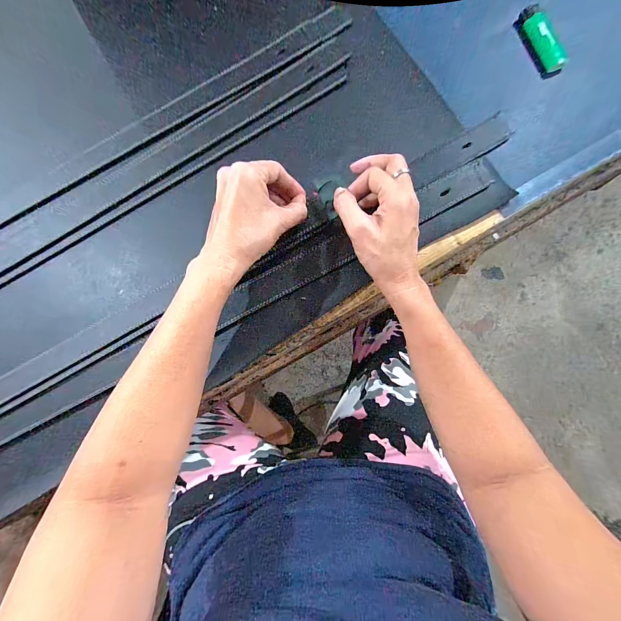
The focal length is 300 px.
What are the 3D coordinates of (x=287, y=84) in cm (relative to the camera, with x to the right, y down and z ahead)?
(-2.7, -26.4, 36.2)

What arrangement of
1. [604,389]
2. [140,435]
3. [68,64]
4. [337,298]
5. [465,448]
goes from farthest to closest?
[604,389] > [68,64] > [337,298] > [465,448] > [140,435]

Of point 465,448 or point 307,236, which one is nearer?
point 465,448

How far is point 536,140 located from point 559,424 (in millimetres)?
1059

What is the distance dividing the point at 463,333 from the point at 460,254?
2.581 ft

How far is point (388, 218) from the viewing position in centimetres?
26.2

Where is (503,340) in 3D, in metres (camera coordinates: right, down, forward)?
(0.695, 0.111, 1.045)

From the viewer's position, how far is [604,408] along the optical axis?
97.6 cm

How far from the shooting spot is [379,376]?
0.43 metres

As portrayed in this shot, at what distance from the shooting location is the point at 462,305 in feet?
3.51

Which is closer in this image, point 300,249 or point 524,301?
point 300,249

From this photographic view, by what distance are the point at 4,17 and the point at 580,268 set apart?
5.291 feet

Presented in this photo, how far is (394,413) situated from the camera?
0.39m

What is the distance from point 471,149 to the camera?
33.0 centimetres

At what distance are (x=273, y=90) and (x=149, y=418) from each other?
373 mm

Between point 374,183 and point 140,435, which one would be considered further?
point 374,183

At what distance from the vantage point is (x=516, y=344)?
1041mm

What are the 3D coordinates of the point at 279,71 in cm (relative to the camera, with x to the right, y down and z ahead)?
(-3.6, -28.1, 36.5)

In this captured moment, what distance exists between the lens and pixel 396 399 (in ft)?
1.32

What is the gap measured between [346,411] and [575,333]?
111.4 cm

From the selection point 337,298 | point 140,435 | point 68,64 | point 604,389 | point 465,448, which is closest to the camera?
point 140,435

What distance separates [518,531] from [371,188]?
30.7cm

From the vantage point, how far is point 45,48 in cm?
54.6
